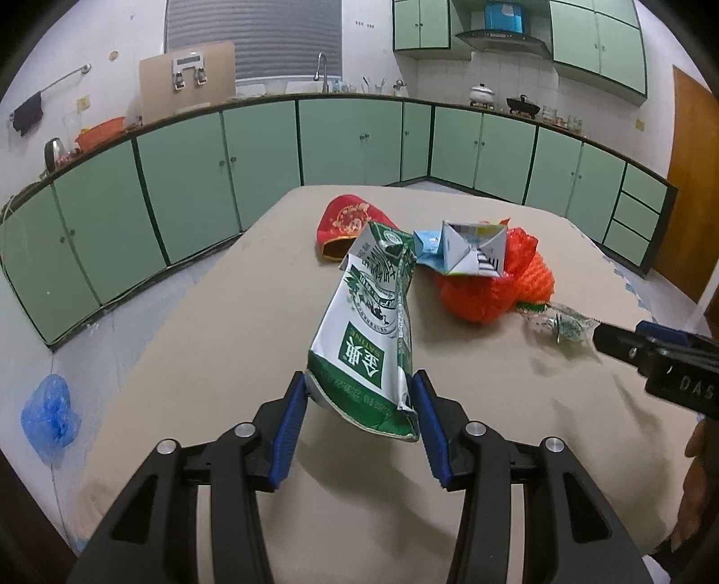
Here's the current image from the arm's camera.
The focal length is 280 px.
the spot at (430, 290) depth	245 mm
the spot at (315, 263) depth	279 mm
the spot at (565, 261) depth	295 mm
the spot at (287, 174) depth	1378 mm
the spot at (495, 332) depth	204 mm
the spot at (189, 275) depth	1143 mm
